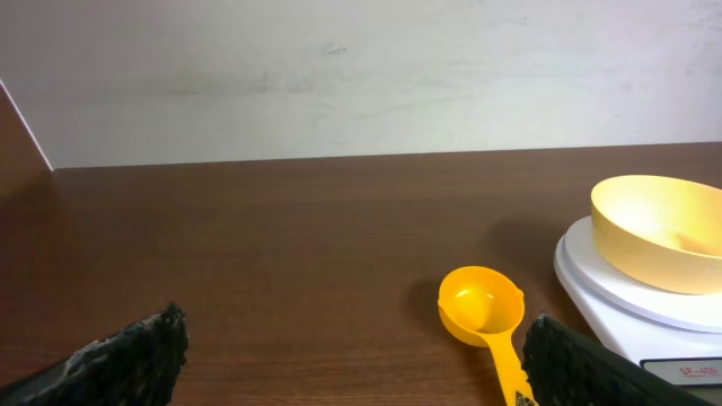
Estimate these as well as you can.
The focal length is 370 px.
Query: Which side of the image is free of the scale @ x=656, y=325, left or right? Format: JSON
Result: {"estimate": "left"}
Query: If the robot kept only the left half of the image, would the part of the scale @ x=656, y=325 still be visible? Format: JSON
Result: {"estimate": "no"}
